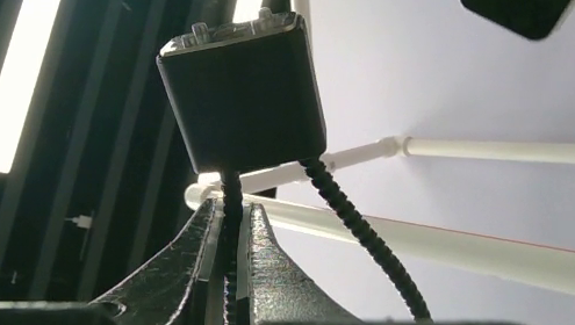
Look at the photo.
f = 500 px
In the real scene, the surface at (38, 274) and the surface at (122, 316) are separated by 1.650 metres, point to point.
Between the surface at (79, 183) and the surface at (122, 316), the more distant from the lens is the surface at (79, 183).
Comparing the surface at (400, 22) and the surface at (248, 49), the smaller distance from the camera belongs to the surface at (248, 49).
The segment joining the surface at (400, 22) and the surface at (79, 183) has a length of 1.158 metres.
The segment joining the surface at (336, 76) and the surface at (248, 49) has a length of 0.912 metres.
